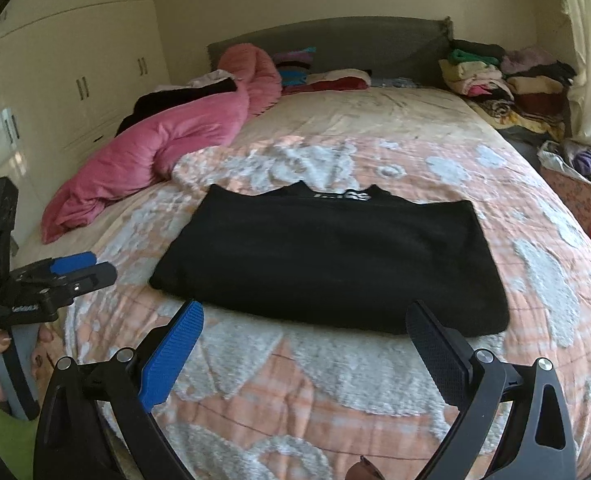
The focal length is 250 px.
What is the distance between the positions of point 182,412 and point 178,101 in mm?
968

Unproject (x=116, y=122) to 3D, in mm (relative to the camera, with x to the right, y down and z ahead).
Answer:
(-1724, -1099, 1760)

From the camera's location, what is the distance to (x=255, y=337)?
0.777 feet

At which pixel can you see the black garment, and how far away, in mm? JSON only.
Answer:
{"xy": [331, 259], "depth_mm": 269}

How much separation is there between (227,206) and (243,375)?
263mm

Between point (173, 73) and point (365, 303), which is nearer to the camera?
point (365, 303)

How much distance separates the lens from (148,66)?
1.88 m

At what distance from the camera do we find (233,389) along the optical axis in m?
0.20

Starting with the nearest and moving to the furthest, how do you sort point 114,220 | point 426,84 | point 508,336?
point 508,336, point 114,220, point 426,84

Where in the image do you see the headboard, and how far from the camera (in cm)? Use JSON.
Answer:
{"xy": [348, 42], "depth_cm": 144.2}

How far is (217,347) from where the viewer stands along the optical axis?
23.2cm

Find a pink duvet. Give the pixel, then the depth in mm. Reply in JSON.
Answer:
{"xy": [164, 144], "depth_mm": 653}

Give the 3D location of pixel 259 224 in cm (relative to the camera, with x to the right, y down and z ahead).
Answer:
(-5.0, -2.1, 34.0)

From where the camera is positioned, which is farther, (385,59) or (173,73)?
(173,73)

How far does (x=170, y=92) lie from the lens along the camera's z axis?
770 mm

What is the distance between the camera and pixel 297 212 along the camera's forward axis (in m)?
0.36

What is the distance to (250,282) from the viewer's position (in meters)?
0.26

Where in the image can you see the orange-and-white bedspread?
[553, 267]

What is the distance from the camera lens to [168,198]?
52.1 cm

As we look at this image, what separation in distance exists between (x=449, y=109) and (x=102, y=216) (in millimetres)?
1396

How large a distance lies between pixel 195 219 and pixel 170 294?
125 mm
